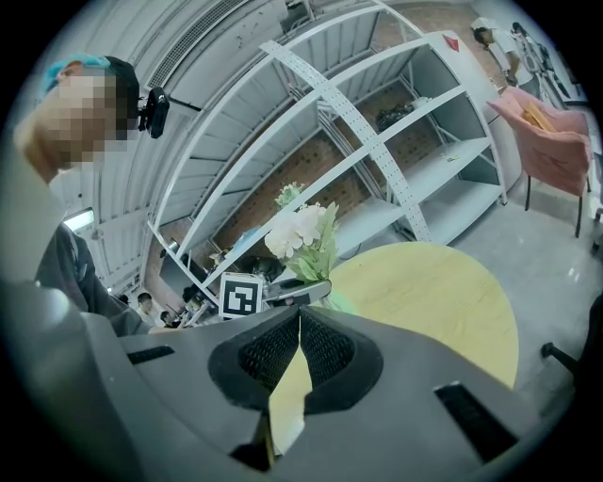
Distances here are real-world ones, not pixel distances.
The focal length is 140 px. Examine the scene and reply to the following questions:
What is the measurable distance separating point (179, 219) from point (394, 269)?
221.0cm

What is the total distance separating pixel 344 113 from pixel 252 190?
45.03 inches

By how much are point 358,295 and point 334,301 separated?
5.10 inches

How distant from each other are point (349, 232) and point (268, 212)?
0.949 meters

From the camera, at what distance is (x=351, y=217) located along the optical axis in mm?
1245

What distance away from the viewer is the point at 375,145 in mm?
657

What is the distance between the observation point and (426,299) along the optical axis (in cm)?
21.6

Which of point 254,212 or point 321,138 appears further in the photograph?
point 254,212

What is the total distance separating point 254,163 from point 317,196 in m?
0.721

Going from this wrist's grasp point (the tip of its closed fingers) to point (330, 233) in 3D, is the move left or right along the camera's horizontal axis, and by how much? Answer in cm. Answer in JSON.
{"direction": "right", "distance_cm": 5.7}

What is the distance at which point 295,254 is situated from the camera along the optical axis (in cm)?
25.4

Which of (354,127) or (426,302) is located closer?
(426,302)

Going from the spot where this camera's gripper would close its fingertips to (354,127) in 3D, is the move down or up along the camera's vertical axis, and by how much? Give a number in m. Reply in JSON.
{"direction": "up", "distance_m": 0.661}

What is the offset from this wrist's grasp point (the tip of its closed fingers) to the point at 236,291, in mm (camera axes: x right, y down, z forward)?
(-91, 26, 87)

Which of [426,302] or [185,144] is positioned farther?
[185,144]

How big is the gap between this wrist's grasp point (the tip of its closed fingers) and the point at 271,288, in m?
0.147

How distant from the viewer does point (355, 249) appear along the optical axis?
1430 mm

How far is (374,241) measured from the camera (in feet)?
4.627

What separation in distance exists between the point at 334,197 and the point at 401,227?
0.788 metres

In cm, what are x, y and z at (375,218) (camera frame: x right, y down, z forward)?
(49.6, -13.4, 89.9)

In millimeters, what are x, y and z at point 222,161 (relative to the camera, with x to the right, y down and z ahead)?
(-847, -824, 1297)

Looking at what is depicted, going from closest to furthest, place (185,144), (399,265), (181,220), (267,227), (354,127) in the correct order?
1. (399,265)
2. (354,127)
3. (267,227)
4. (185,144)
5. (181,220)

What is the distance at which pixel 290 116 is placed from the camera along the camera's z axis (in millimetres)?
651

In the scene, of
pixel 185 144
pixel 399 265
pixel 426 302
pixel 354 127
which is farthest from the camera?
pixel 185 144

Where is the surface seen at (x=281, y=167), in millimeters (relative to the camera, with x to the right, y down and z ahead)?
(-218, -744, 1382)

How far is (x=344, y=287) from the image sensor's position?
437 mm

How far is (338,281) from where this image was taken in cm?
49.0
